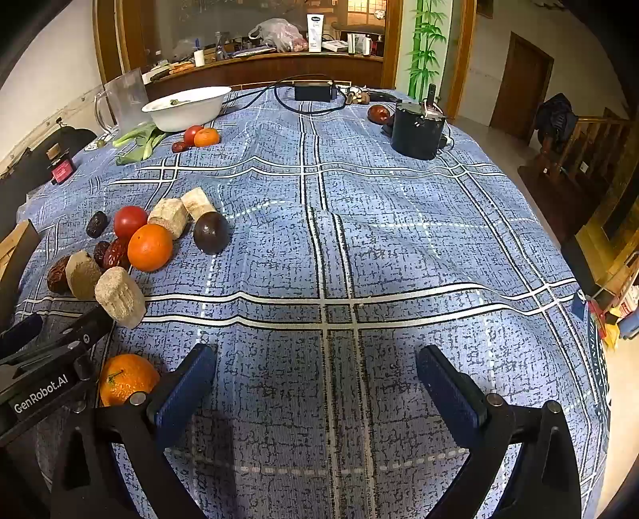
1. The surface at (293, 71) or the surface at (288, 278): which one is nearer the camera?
In the depth comparison of the surface at (293, 71) and the surface at (288, 278), the closer one is the surface at (288, 278).
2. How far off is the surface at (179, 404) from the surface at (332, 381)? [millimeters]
In the real scene, the surface at (332, 381) and the surface at (179, 404) are separated by 67 millimetres, point to point.
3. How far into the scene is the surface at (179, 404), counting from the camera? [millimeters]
Looking through the camera, the surface at (179, 404) is about 68 millimetres away.
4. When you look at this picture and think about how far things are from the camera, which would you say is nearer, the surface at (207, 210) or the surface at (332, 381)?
Weighing the surface at (207, 210) against the surface at (332, 381) for camera distance, the nearer is the surface at (332, 381).
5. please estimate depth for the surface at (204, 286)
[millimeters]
Relative to the camera, the surface at (204, 286) sits at a depth of 136 millimetres.
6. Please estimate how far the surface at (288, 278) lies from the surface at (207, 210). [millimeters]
A string stretched from the surface at (288, 278) to the surface at (207, 210) would measure 75 millimetres.
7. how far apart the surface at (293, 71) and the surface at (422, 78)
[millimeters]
A string stretched from the surface at (293, 71) to the surface at (422, 78) would measure 507 millimetres.
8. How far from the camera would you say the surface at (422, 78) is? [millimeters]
The camera sees the surface at (422, 78) at a depth of 666 millimetres.
